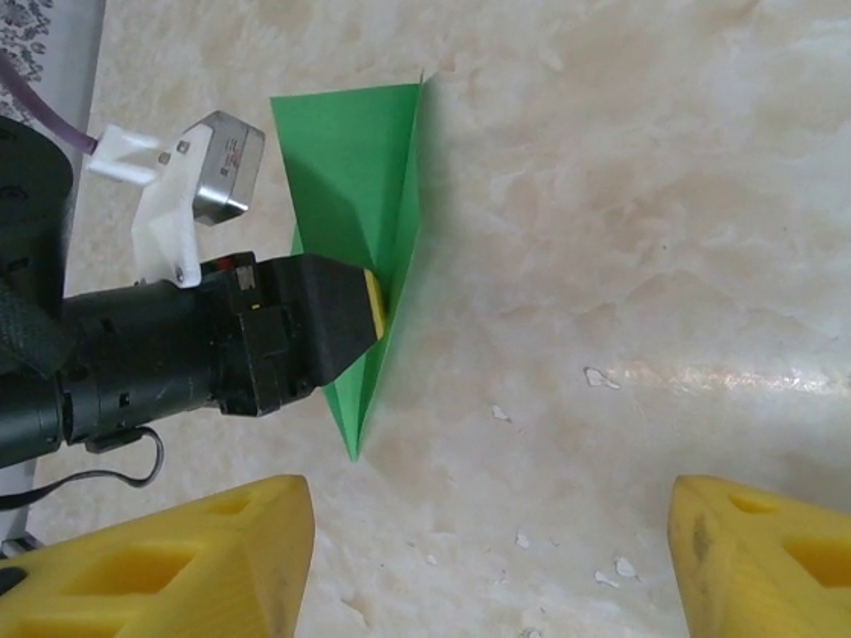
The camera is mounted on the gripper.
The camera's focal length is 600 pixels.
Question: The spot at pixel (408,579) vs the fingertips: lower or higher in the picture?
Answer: Lower.

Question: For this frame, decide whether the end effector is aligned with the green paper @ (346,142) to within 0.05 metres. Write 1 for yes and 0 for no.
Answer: 0

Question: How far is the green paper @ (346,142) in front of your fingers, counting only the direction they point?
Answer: 24.0 centimetres.

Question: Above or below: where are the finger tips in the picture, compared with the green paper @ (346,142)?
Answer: Below.

